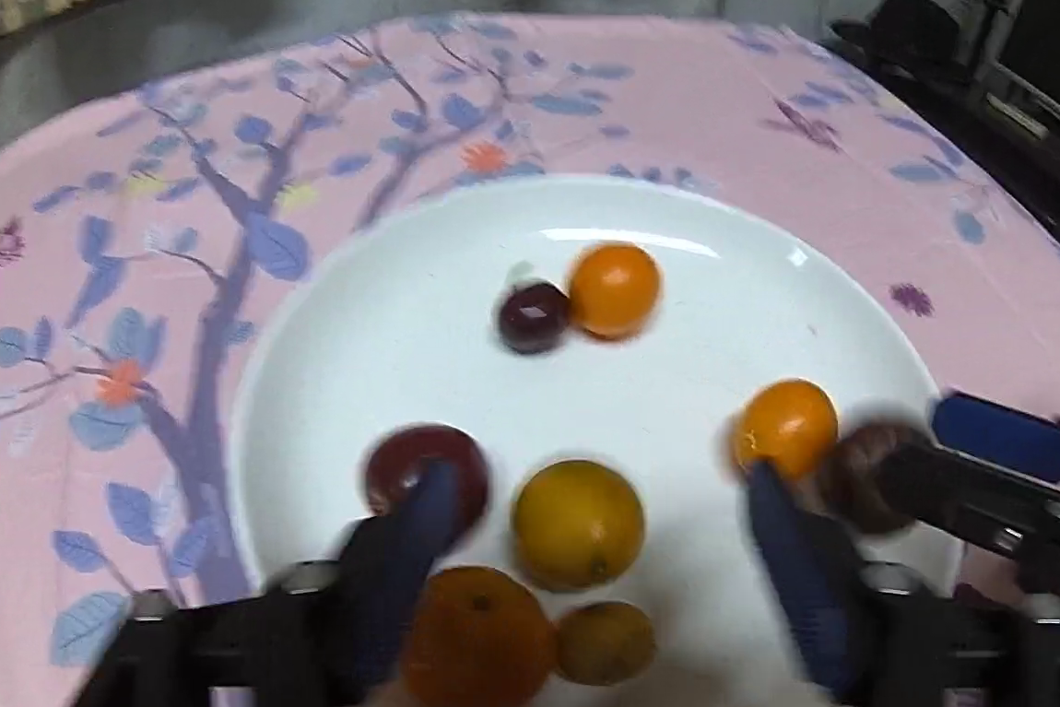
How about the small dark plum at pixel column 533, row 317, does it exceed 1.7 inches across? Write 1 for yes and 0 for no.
0
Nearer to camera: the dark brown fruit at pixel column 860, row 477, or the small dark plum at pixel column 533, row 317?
The dark brown fruit
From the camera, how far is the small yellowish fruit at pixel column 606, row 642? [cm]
13.2 centimeters
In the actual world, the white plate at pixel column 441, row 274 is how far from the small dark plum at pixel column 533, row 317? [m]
0.053 meters
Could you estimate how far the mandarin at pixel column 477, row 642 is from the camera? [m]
0.119 meters
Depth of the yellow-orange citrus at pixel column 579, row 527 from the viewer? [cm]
14.5 centimeters
